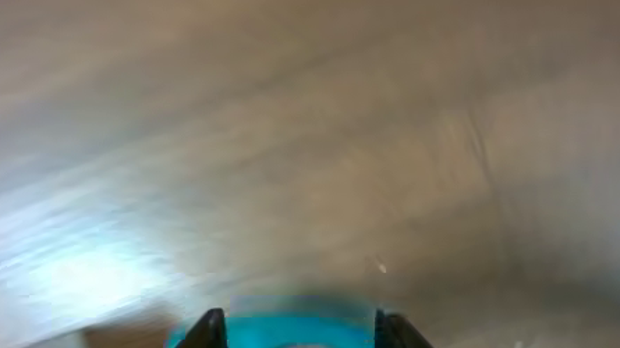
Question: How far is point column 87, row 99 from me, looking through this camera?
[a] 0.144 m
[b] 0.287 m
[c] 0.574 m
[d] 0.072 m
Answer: b

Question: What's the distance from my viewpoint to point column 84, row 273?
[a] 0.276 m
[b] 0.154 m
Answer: a

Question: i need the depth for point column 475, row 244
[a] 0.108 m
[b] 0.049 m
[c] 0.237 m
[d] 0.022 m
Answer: c

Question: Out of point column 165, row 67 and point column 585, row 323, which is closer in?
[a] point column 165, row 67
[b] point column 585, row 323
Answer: b

